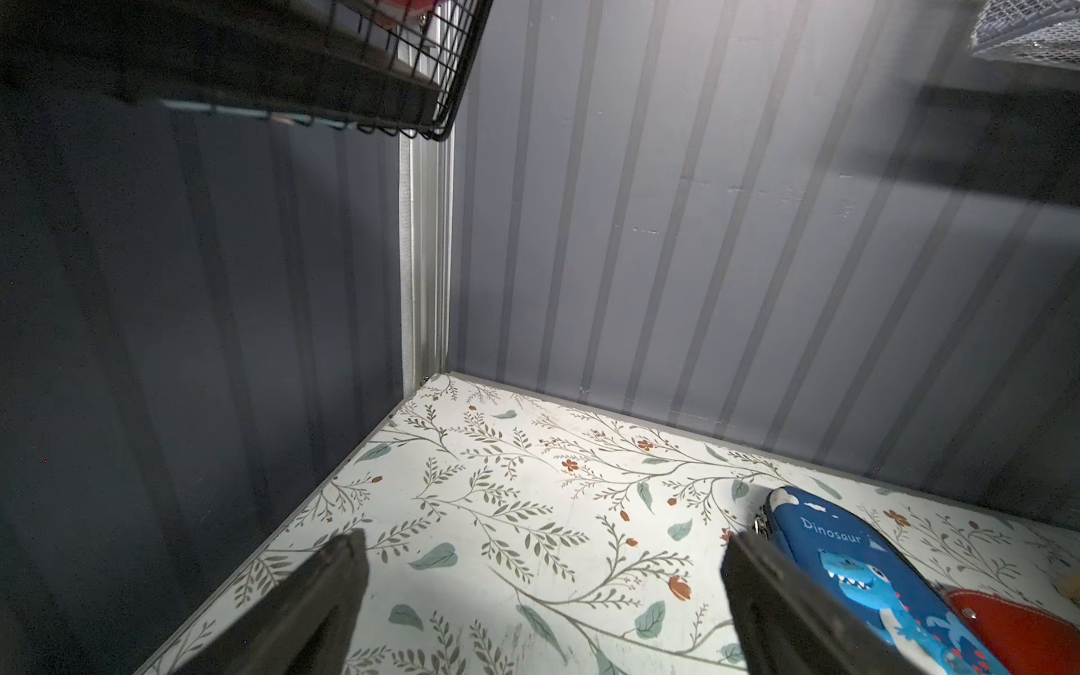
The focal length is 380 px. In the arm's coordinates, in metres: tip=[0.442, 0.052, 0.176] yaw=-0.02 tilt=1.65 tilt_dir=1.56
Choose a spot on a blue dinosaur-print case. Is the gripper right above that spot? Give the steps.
Blue dinosaur-print case: at (865, 572)
Where the gripper would land: below the image
Error right in the image: about 0.231 m
Error up in the image: about 0.111 m
Image right, in the arm's axes = (cos(yaw), sin(yaw)) = (cos(-0.02), sin(-0.02)) = (1.000, -0.020)
Image up, in the arm's axes = (-sin(yaw), cos(yaw)) = (0.020, 1.000)
Move = error right * image right + error up * image up = 0.231 * (1.000, -0.020) + 0.111 * (0.020, 1.000) = (0.233, 0.106) m
Goal = tip + move = (0.442, 0.052) + (0.233, 0.106) = (0.675, 0.158) m
Distance to move = sqrt(0.233^2 + 0.106^2) = 0.256 m
Lined up (within 0.02 m)? 0.256 >= 0.02, so no
